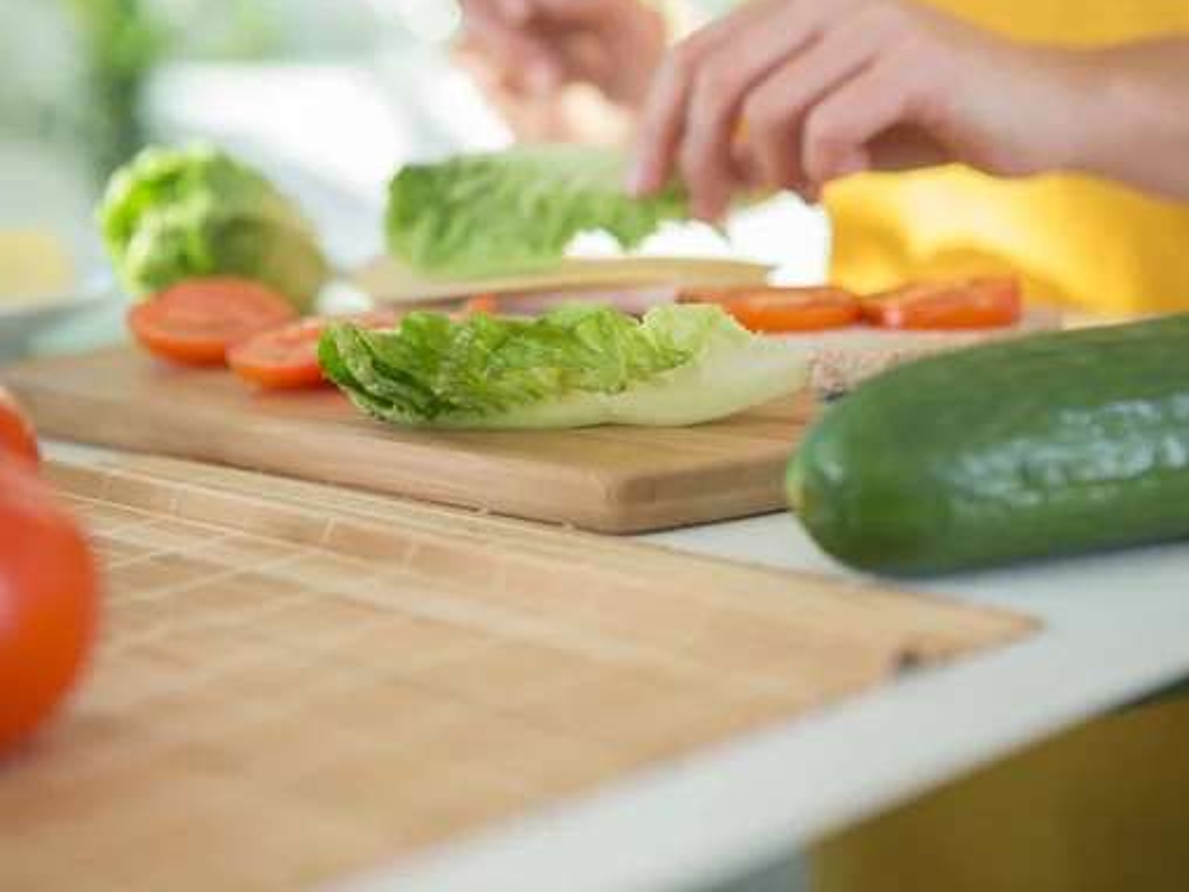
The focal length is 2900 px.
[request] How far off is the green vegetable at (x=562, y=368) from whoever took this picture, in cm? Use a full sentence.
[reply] The camera sees the green vegetable at (x=562, y=368) at a depth of 85.1 cm.
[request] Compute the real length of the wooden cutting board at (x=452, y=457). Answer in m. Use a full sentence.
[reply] Taking its longest dimension, the wooden cutting board at (x=452, y=457) measures about 0.307 m.
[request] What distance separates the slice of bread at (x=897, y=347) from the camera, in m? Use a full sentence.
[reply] The camera sees the slice of bread at (x=897, y=347) at a depth of 0.949 m.
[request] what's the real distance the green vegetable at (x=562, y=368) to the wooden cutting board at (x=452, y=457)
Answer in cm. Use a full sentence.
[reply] The green vegetable at (x=562, y=368) and the wooden cutting board at (x=452, y=457) sit about 4.3 cm from each other.
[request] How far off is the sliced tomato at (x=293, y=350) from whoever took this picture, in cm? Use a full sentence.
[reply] Looking through the camera, the sliced tomato at (x=293, y=350) is about 96.2 cm away.
